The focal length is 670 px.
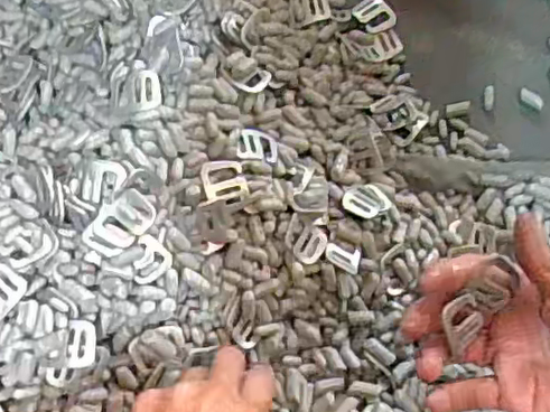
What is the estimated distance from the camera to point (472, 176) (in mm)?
492

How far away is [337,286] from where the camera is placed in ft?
1.50

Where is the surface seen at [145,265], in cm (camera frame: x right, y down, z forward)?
(-7.6, 3.5, 39.7)

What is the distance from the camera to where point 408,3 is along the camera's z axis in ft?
1.80

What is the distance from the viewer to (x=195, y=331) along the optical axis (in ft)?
1.41

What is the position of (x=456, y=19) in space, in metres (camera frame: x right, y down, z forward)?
(0.147, -0.151, 0.544)

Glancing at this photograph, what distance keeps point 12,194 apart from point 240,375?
173 millimetres

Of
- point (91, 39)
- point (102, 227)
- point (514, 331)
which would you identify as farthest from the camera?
point (91, 39)

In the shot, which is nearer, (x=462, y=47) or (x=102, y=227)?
(x=102, y=227)

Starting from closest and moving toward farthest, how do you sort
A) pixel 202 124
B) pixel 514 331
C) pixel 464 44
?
pixel 514 331 < pixel 202 124 < pixel 464 44

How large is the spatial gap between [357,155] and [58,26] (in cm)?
23.6

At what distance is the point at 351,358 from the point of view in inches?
17.51

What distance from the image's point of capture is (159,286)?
402 mm

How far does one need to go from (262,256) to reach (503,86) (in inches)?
9.69

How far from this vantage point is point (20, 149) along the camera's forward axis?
1.516ft

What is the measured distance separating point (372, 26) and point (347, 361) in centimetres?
26.0

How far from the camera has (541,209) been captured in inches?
19.33

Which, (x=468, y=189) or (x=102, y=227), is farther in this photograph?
(x=468, y=189)

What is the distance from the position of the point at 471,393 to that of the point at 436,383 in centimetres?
2.2

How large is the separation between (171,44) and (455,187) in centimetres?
23.1

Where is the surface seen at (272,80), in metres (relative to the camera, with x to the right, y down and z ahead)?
(-0.002, -0.086, 0.461)

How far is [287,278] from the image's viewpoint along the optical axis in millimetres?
445
